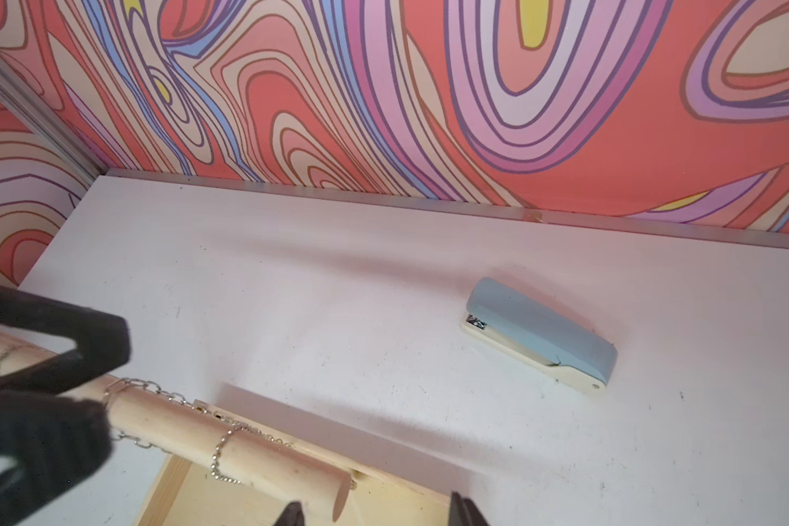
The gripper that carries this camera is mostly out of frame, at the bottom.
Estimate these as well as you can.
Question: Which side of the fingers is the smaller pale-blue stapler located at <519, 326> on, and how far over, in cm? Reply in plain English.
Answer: The lateral move that lines the hand up with the smaller pale-blue stapler located at <519, 326> is 13.0cm to the right.

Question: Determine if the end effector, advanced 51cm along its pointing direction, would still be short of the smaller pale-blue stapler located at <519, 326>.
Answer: no

